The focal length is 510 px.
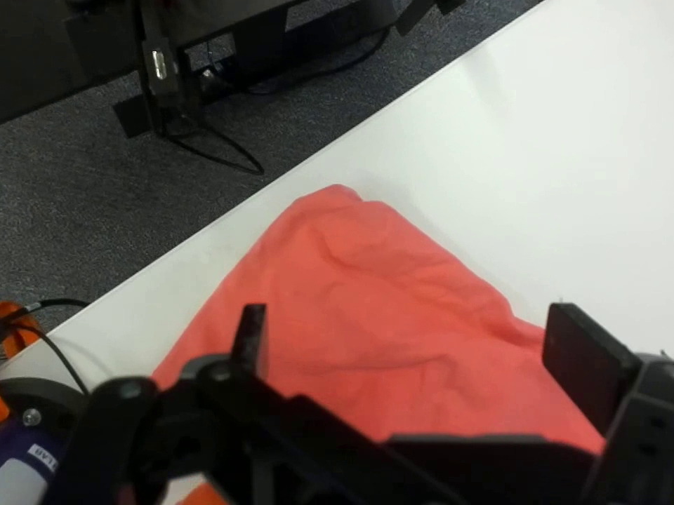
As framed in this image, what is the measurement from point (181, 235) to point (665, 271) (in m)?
0.93

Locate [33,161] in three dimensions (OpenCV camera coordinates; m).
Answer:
(-0.657, -0.197, 1.077)

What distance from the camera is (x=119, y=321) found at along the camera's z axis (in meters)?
0.42

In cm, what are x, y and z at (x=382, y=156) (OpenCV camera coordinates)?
(3.7, -7.9, 42.7)

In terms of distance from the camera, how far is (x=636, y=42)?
1.435 ft

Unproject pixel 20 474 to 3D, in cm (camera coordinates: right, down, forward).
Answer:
(-22.5, 15.8, 35.3)

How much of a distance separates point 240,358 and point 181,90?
0.25 metres

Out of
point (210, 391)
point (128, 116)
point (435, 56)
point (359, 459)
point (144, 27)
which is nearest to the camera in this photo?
point (359, 459)

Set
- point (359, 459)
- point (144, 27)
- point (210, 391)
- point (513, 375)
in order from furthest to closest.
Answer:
1. point (513, 375)
2. point (144, 27)
3. point (210, 391)
4. point (359, 459)

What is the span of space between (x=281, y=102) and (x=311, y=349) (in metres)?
0.82

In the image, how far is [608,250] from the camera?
0.46 metres

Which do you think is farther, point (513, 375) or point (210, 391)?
point (513, 375)

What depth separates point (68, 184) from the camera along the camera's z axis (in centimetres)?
109.3

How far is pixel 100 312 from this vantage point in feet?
1.37

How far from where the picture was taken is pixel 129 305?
41.9cm

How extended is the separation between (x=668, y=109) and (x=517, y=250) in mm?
170

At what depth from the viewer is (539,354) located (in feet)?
1.50

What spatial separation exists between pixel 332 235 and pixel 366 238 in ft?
0.09

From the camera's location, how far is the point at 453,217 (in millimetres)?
442

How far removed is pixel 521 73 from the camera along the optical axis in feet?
1.41

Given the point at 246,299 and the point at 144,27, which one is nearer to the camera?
the point at 144,27

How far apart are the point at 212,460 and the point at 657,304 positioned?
479mm
